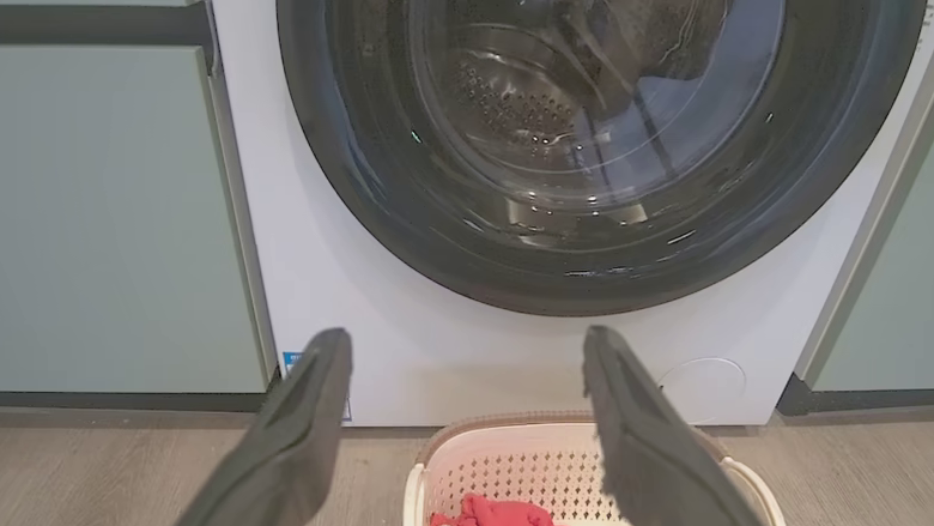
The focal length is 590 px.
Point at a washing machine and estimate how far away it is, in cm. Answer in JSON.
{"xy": [576, 60], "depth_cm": 50.2}
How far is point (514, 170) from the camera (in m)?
0.55
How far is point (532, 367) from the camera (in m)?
0.67
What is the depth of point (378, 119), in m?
0.49
